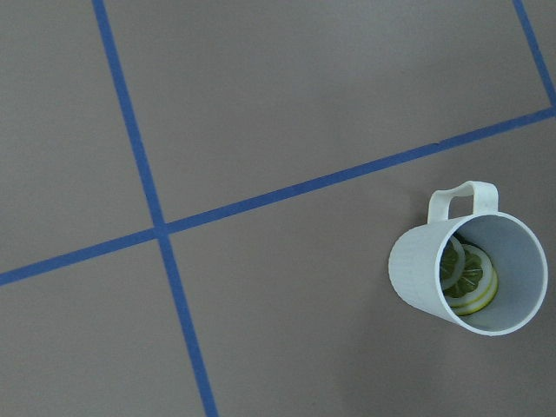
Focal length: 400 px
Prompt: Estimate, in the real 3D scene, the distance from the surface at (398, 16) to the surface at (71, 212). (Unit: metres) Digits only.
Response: 0.356

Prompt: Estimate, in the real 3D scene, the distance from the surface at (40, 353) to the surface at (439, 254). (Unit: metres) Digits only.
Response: 0.325

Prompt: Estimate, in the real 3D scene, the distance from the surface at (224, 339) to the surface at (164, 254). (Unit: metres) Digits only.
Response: 0.090

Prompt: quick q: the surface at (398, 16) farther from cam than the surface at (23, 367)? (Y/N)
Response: Y

